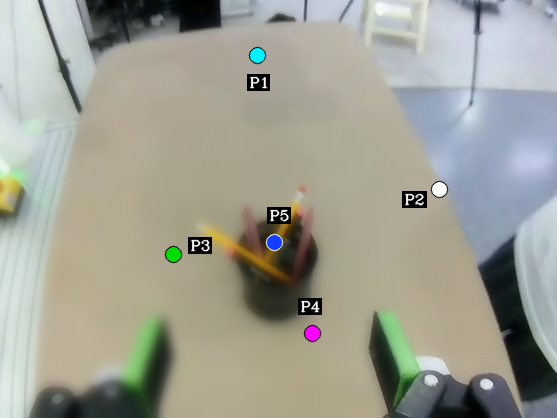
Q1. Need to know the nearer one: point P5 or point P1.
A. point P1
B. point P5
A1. B

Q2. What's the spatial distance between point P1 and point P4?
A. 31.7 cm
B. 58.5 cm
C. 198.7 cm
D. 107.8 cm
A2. B

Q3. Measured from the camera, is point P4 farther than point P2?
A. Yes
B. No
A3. B

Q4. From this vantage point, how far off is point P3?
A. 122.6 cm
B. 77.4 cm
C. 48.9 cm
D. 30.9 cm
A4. C

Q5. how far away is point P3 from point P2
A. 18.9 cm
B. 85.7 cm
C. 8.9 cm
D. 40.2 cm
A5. D

